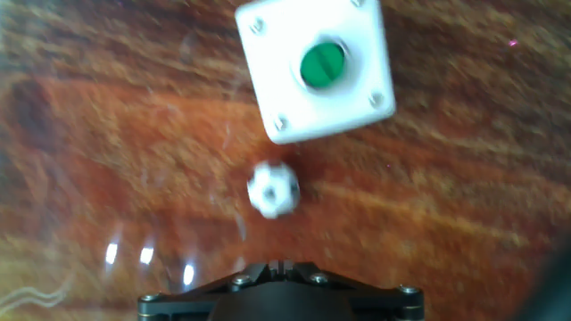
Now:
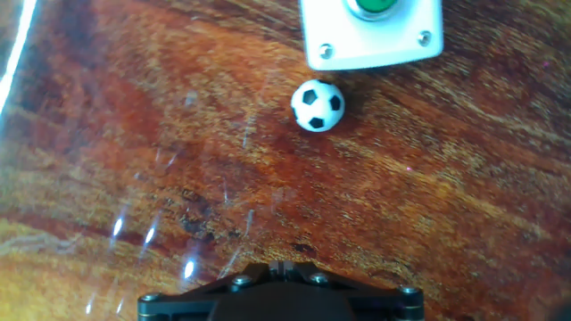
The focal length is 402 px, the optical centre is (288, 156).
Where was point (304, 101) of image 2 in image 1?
moved
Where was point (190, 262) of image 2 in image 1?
out of view
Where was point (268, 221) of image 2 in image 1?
hidden
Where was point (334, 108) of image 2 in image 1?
moved
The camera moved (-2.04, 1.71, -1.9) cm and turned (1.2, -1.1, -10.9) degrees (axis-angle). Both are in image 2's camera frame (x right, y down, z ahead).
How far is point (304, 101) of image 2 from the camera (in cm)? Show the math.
In image 1: it moved, so can't triangulate
Depth by eye ~ 25.9 cm
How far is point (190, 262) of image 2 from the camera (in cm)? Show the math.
In image 1: out of view, so can't triangulate
Depth by eye ~ 32.3 cm
